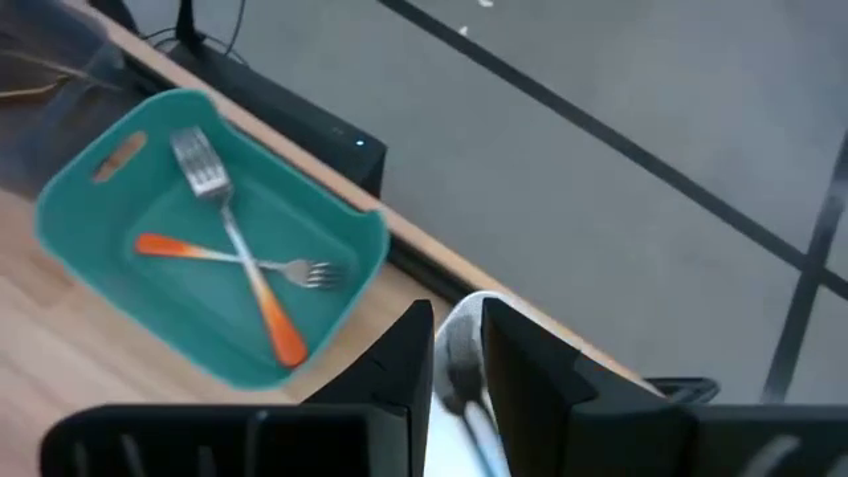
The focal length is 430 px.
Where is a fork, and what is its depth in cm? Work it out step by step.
Location: (199, 159)
Opposite edges: (184, 131), (300, 363)
Apparent size = √((300 - 184)² + (363 - 131)²) = 259 px
Physical size ≈ 20.2 cm
Distance = focal length · physical size / apparent size = 430 · 20.2 / 259 = 33.5 cm
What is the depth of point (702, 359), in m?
1.298
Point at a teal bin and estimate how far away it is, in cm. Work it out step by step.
Location: (183, 296)
Opposite edges: (146, 328), (266, 150)
Apparent size = √((266 - 146)² + (328 - 150)²) = 215 px
Physical size ≈ 15.3 cm
Distance = focal length · physical size / apparent size = 430 · 15.3 / 215 = 30.6 cm
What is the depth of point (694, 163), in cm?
153.8
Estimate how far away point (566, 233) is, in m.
1.368
